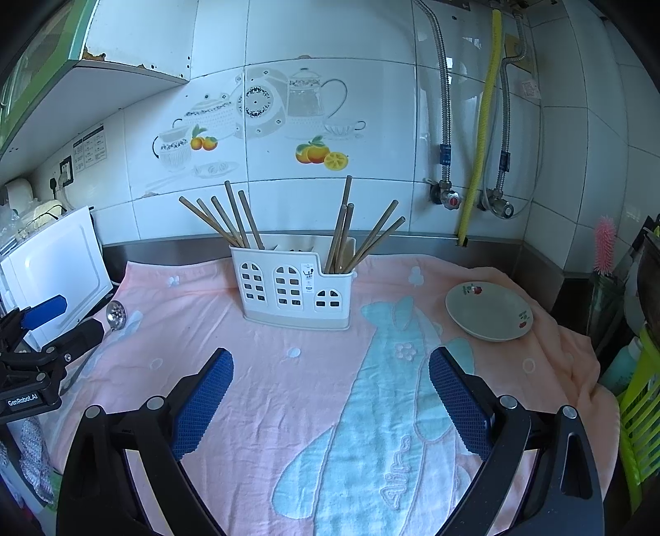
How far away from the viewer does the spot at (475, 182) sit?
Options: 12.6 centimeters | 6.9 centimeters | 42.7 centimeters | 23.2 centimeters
42.7 centimeters
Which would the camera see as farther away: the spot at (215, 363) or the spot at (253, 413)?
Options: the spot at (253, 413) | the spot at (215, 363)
the spot at (253, 413)
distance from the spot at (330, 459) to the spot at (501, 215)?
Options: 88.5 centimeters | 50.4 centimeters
50.4 centimeters
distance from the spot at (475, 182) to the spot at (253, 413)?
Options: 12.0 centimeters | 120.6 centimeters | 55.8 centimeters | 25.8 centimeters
55.8 centimeters
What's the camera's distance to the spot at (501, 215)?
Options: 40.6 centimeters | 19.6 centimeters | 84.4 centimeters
40.6 centimeters
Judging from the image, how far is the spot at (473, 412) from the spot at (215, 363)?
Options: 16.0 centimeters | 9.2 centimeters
9.2 centimeters
